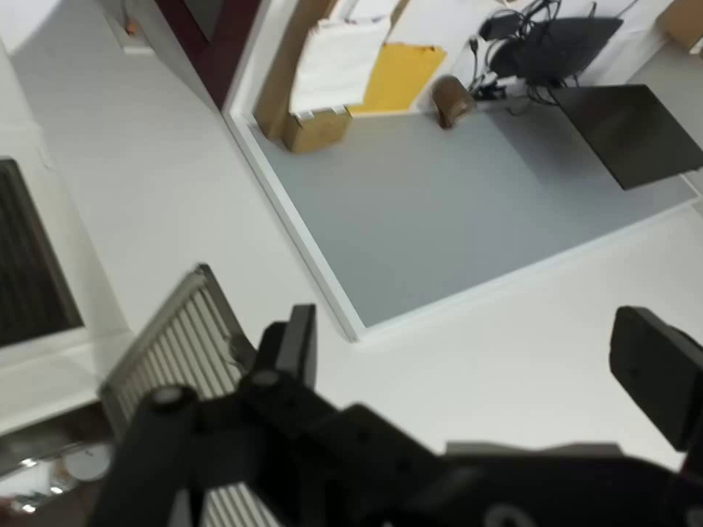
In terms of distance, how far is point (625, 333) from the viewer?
0.152m

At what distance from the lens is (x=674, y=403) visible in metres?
0.130

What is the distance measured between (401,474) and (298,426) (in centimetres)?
2.5

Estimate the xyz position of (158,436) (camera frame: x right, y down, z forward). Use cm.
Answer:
(-3.4, 3.0, 9.5)

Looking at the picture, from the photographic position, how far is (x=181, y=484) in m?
0.085

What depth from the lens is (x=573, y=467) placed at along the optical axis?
0.093 m

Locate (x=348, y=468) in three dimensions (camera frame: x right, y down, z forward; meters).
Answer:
(0.000, 0.033, 0.086)

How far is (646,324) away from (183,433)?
0.121 metres

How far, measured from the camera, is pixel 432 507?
0.245 ft

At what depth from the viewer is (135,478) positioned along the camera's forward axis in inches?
3.37

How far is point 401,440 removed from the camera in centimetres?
9.0

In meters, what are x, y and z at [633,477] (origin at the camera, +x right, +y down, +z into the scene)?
(0.048, 0.036, 0.090)

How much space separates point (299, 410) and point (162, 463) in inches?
1.03

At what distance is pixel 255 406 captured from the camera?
0.107 metres

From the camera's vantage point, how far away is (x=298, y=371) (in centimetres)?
12.3
